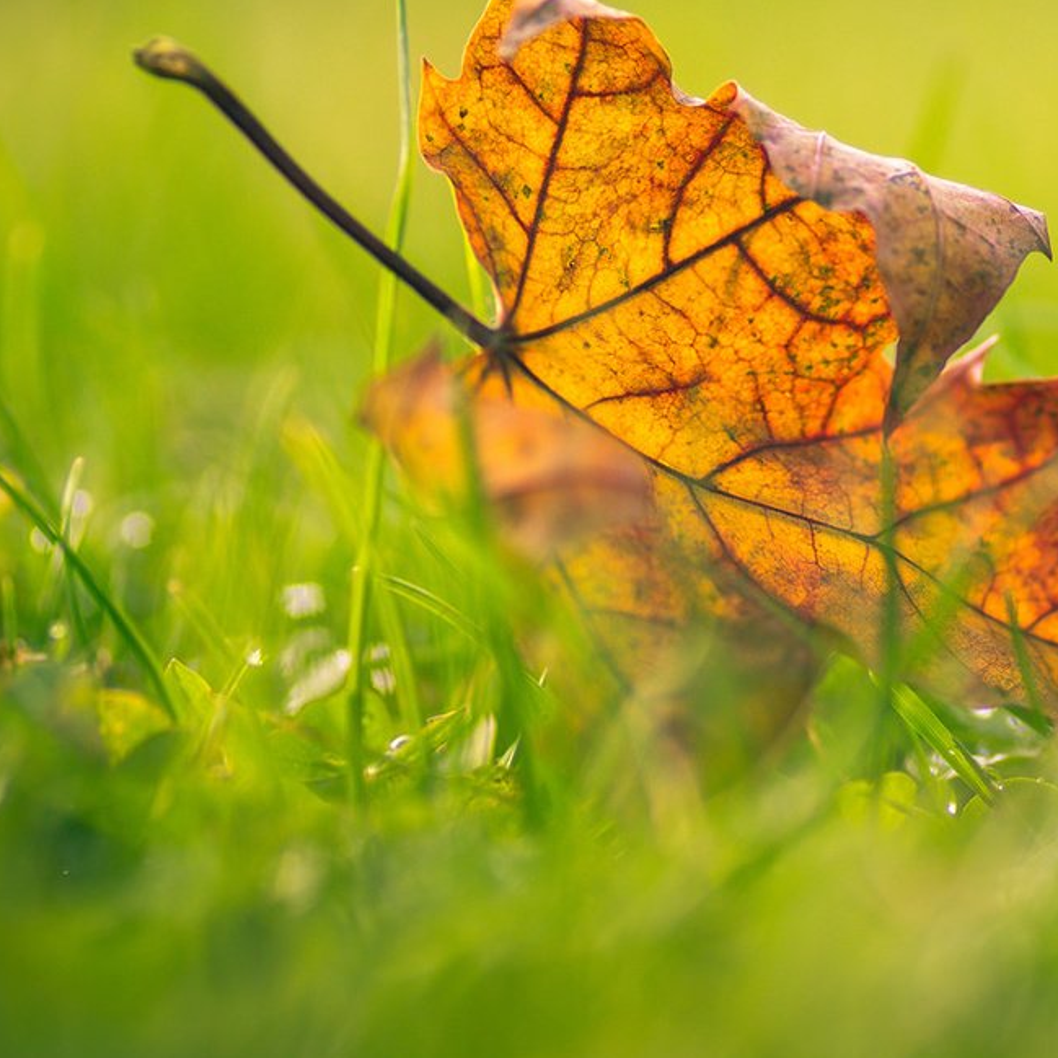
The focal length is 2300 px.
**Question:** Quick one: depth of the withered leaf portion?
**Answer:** About 0.184 m.

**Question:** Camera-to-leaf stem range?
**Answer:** About 0.188 m.

